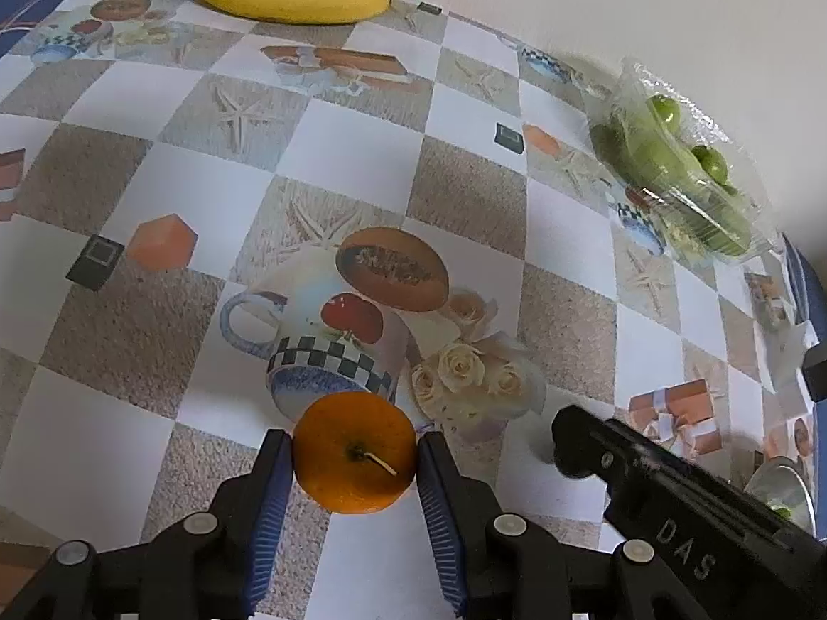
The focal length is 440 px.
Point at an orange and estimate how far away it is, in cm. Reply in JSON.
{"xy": [355, 447], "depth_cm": 11.2}
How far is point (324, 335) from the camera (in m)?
0.175
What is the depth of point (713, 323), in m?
0.238
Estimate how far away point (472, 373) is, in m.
0.183
